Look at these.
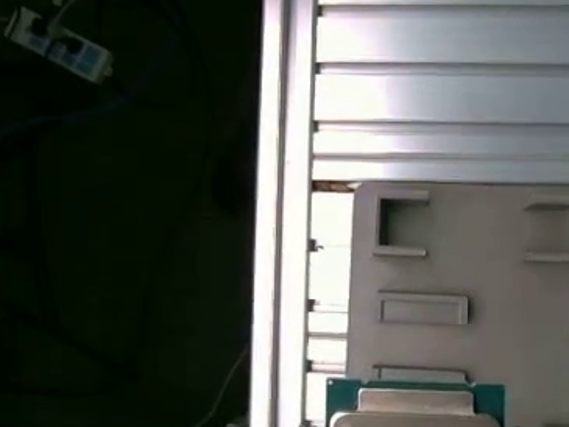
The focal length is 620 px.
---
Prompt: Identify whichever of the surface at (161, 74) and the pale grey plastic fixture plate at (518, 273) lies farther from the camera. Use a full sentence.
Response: Comparing how far the surface at (161, 74) and the pale grey plastic fixture plate at (518, 273) are from the camera, the farther is the surface at (161, 74).

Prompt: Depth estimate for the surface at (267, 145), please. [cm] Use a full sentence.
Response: The scene depth at the surface at (267, 145) is 42.3 cm.

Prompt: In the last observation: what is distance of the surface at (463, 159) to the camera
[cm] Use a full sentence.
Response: The surface at (463, 159) appears at a camera distance of 39.8 cm.

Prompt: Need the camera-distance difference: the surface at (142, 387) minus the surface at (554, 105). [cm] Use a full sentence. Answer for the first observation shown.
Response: The depth of the surface at (142, 387) exceeds that of the surface at (554, 105) by 90.2 cm.

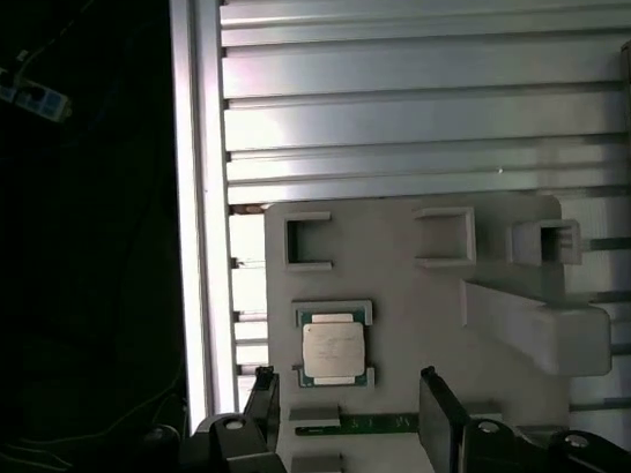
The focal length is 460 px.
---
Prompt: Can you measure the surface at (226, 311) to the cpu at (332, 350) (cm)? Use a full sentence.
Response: From the surface at (226, 311) to the cpu at (332, 350) it is 8.4 cm.

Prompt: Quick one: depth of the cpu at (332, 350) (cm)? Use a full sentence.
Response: The cpu at (332, 350) appears at a camera distance of 32.0 cm.

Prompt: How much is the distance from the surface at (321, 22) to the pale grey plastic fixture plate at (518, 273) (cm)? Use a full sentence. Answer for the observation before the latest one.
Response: The distance of the surface at (321, 22) from the pale grey plastic fixture plate at (518, 273) is about 21.3 cm.

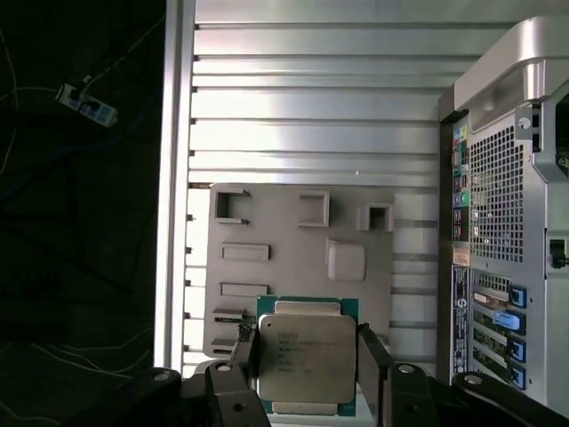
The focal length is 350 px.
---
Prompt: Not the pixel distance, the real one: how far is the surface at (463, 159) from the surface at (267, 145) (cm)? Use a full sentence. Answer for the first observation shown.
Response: The actual distance between the surface at (463, 159) and the surface at (267, 145) is close to 13.1 cm.

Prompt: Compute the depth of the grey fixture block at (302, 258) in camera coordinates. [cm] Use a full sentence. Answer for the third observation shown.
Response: Measured from the camera, the grey fixture block at (302, 258) is 41.5 cm away.

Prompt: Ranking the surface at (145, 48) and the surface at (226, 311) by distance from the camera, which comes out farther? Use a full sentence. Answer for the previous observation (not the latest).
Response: From the camera's viewpoint, the farther of the surface at (145, 48) and the surface at (226, 311) is the surface at (145, 48).

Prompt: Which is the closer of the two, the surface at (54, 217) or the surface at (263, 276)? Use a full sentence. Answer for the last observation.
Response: Of the surface at (263, 276) and the surface at (54, 217), the one nearer the lens is the surface at (263, 276).

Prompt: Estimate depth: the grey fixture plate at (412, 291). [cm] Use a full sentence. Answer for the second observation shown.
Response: The grey fixture plate at (412, 291) has a depth from the camera of 33.4 cm.

